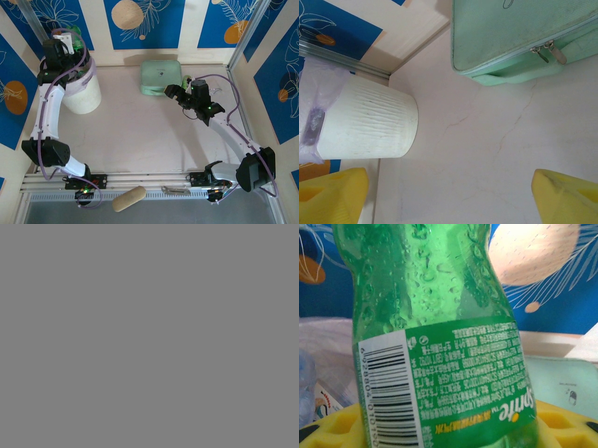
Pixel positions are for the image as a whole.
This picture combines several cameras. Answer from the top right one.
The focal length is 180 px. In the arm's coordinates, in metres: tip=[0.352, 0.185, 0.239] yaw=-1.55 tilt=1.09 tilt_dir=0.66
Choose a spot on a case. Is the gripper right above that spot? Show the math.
Case: pixel (518, 37)
Going straight down, the gripper lands at: (580, 175)
Offset right in the picture ~ -0.015 m
Offset up in the picture ~ 0.175 m
Picture right, in the arm's axes = (cos(yaw), sin(yaw)) = (cos(-1.55), sin(-1.55)) = (0.021, -1.000)
Picture up, in the arm's axes = (-sin(yaw), cos(yaw)) = (1.000, 0.021)
Move = offset right * picture right + offset up * picture up = -0.015 * (0.021, -1.000) + 0.175 * (1.000, 0.021) = (0.175, 0.019) m
Goal = tip + move = (0.352, 0.185) + (0.175, 0.019) = (0.527, 0.204) m
Length of the move = sqrt(0.175**2 + 0.019**2) = 0.176 m
Lined up (within 0.02 m)? 0.176 >= 0.02, so no
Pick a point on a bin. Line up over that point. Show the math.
Bin: pixel (368, 123)
Going straight down, the gripper lands at: (580, 175)
Offset right in the picture ~ -0.390 m
Offset up in the picture ~ 0.117 m
Picture right, in the arm's axes = (cos(yaw), sin(yaw)) = (cos(-1.55), sin(-1.55)) = (0.021, -1.000)
Picture up, in the arm's axes = (-sin(yaw), cos(yaw)) = (1.000, 0.021)
Move = offset right * picture right + offset up * picture up = -0.390 * (0.021, -1.000) + 0.117 * (1.000, 0.021) = (0.109, 0.392) m
Goal = tip + move = (0.352, 0.185) + (0.109, 0.392) = (0.461, 0.577) m
Length of the move = sqrt(0.109**2 + 0.392**2) = 0.407 m
Lined up already (within 0.02 m)? 0.407 >= 0.02, so no
